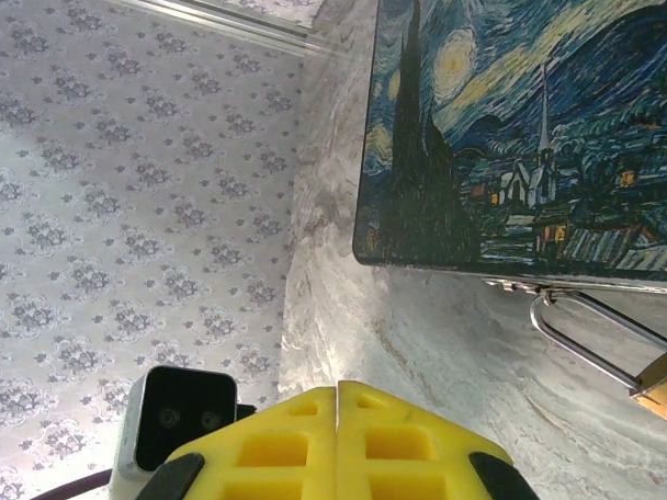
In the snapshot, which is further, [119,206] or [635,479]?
[119,206]

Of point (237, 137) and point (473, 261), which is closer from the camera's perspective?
point (473, 261)

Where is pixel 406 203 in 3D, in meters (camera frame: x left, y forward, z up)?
(-0.036, 0.209, 0.023)

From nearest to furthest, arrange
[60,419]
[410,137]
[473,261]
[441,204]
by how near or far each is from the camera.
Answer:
[473,261] < [441,204] < [410,137] < [60,419]

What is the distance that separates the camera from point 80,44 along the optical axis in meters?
0.66

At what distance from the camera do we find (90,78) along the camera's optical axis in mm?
659

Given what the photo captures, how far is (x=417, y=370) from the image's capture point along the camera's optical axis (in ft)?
1.09

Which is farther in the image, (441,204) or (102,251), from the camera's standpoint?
(102,251)

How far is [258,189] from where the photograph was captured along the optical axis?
739 mm

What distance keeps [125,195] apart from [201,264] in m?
0.16

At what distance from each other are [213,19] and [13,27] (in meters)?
0.29

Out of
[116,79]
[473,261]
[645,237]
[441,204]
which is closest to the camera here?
[645,237]

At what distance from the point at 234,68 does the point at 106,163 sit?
0.27 metres

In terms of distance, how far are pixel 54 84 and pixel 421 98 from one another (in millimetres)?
662

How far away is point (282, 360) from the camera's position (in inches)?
26.06

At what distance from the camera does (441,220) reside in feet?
0.59

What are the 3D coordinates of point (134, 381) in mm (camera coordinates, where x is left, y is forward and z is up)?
(297, 636, -196)

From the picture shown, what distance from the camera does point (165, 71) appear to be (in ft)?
2.30

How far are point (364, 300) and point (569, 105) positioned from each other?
321 mm

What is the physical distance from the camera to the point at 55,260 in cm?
61.5

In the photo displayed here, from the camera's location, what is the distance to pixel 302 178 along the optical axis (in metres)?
0.69

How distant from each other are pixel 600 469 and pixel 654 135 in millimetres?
161

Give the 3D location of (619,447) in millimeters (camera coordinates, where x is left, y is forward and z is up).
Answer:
(-124, 186, -86)
